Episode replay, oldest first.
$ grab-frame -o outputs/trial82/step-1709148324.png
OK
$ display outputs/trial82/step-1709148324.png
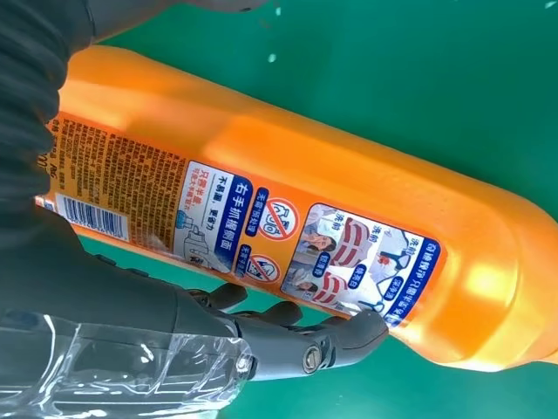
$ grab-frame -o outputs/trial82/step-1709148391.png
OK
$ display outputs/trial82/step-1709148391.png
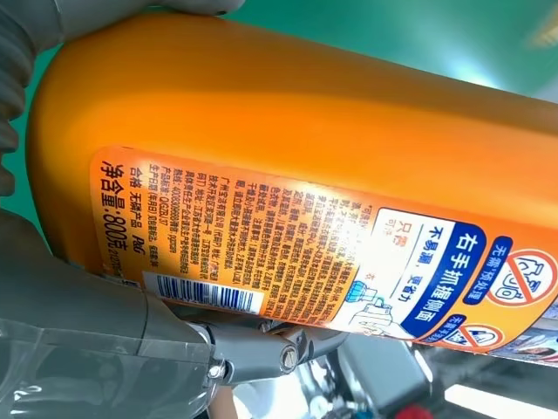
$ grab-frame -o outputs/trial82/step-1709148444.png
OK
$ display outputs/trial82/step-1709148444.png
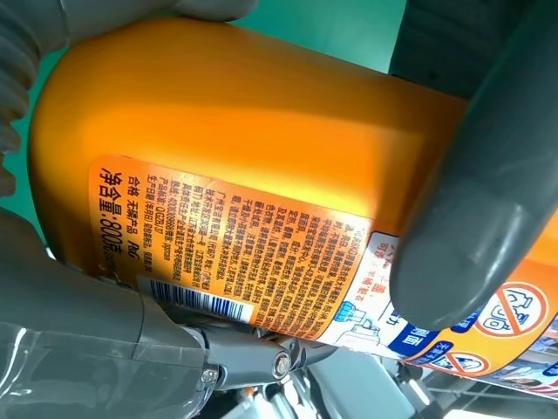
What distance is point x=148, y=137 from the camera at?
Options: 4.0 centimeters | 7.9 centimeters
7.9 centimeters

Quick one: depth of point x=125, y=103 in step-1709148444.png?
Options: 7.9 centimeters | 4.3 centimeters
7.9 centimeters

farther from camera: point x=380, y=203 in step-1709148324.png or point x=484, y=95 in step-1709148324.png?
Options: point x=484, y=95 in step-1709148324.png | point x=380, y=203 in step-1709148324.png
point x=484, y=95 in step-1709148324.png

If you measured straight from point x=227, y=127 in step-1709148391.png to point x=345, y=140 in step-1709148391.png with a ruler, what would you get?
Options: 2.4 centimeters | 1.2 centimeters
2.4 centimeters

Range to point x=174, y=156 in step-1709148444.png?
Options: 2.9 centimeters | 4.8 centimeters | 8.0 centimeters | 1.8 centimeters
8.0 centimeters

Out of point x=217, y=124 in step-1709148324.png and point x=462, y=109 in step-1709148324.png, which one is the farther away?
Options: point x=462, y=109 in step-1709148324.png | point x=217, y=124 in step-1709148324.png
point x=462, y=109 in step-1709148324.png

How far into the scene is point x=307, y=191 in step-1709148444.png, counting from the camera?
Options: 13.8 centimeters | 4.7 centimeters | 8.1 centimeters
8.1 centimeters

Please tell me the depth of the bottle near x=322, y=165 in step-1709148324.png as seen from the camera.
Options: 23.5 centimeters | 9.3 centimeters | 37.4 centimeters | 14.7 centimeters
14.7 centimeters

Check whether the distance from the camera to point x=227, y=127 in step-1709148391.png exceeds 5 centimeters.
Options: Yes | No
Yes

